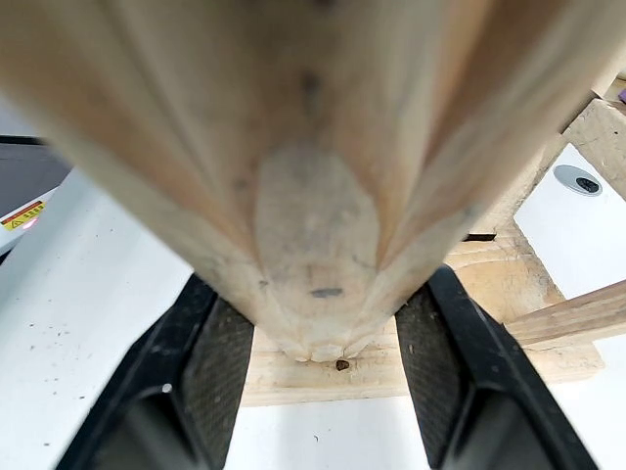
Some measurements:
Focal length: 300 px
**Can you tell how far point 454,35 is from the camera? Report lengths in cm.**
3.3 centimetres

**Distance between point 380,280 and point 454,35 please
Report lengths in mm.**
42 millimetres

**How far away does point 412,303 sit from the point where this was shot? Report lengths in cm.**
7.3 centimetres

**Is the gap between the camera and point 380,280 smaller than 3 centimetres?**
no

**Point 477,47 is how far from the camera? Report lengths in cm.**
3.4 centimetres

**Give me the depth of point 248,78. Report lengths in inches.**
1.4 inches

